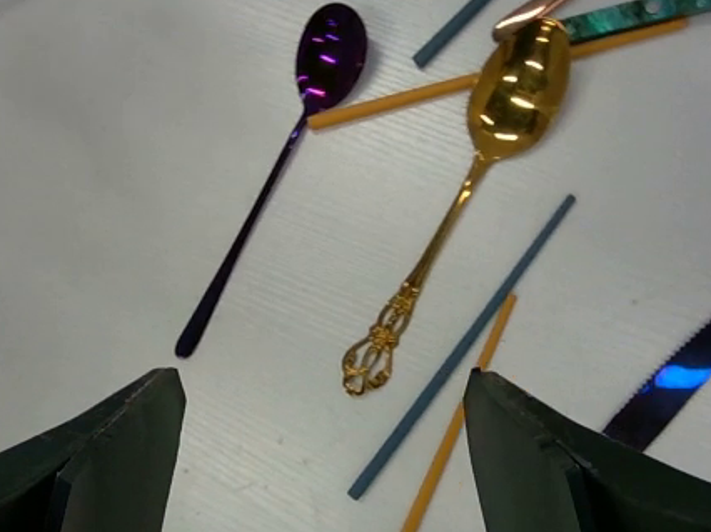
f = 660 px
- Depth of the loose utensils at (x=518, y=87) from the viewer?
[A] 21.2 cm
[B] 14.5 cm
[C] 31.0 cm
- [C]
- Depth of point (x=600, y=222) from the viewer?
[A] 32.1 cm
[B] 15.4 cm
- [A]
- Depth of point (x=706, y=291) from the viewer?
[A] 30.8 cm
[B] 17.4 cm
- [A]
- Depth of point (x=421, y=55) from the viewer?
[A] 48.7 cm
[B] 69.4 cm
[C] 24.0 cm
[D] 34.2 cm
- [D]
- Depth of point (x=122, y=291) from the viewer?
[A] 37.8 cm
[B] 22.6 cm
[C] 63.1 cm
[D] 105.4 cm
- [A]
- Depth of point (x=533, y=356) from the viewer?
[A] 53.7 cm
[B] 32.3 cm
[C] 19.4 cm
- [B]
